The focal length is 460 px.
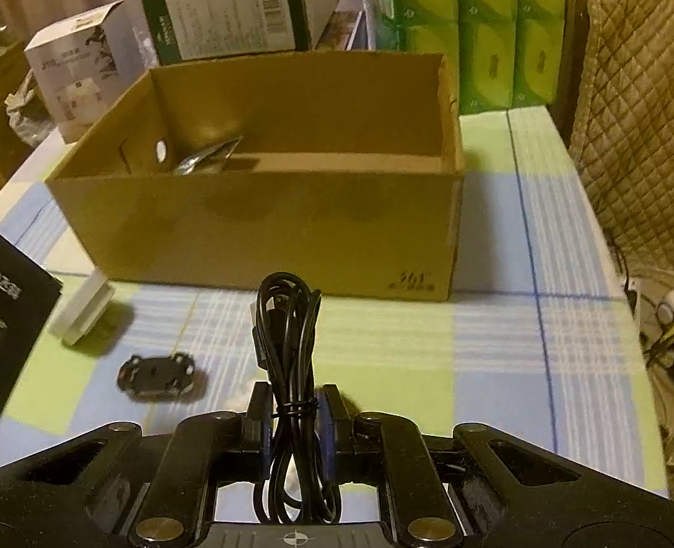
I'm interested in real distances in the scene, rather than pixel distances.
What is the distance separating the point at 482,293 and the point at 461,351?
62 millimetres

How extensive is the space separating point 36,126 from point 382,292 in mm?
1180

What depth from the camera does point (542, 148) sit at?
1.683 ft

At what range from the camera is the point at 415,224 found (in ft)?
1.03

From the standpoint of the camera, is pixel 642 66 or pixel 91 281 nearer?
pixel 91 281

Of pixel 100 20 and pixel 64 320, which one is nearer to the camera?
pixel 64 320

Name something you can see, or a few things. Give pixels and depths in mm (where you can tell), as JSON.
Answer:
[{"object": "coiled black cable", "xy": [291, 345]}, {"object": "cardboard box", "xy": [259, 227], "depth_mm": 335}]

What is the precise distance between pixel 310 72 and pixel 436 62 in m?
0.13

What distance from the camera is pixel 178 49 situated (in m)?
0.51

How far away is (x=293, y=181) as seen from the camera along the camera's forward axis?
0.30 metres

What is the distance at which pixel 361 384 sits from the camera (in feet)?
1.08

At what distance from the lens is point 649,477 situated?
248mm

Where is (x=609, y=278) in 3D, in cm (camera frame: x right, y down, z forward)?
(25.0, 0.3, 37.3)

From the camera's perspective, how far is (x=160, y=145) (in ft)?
1.67

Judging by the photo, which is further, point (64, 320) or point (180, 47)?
point (180, 47)

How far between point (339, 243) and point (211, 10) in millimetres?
350

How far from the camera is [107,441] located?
0.255 ft

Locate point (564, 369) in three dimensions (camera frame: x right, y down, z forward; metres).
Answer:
(0.175, 0.071, 0.319)
